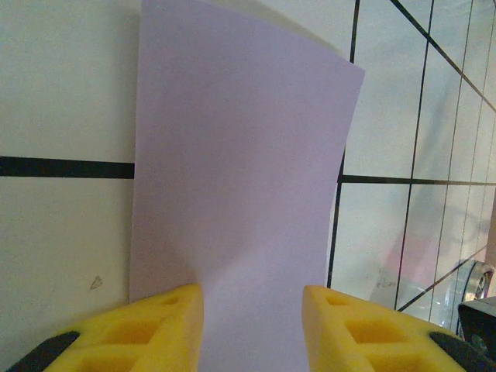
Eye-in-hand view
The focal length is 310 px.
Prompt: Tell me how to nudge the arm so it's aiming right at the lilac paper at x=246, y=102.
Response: Left 0.2 cm, then up 5.3 cm.

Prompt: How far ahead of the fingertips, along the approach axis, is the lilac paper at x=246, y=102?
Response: Around 3.4 cm.

